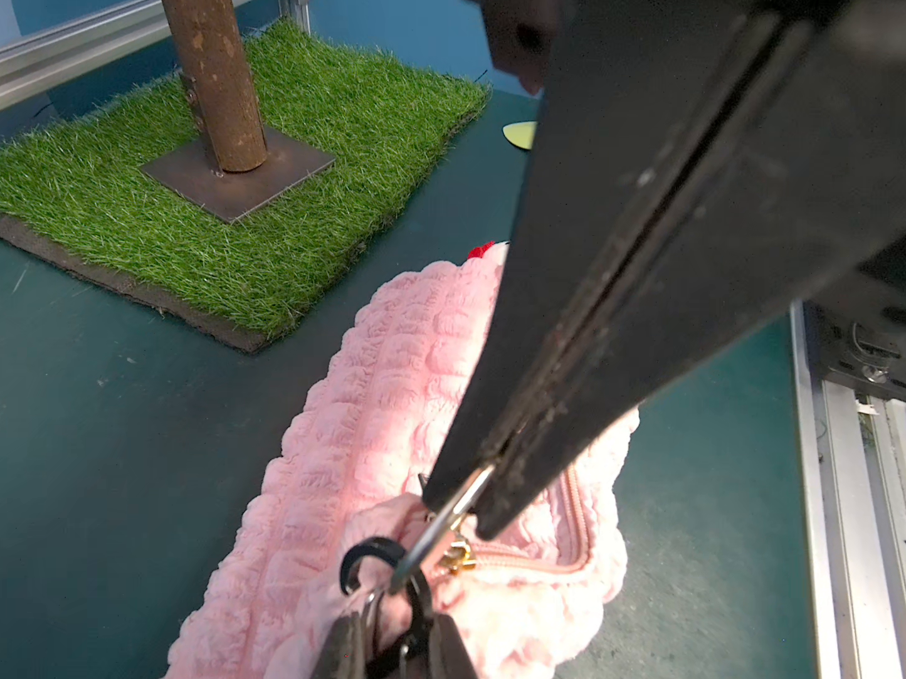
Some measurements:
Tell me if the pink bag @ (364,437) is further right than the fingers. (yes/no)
No
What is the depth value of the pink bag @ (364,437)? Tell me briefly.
It's about 6.7 inches away.
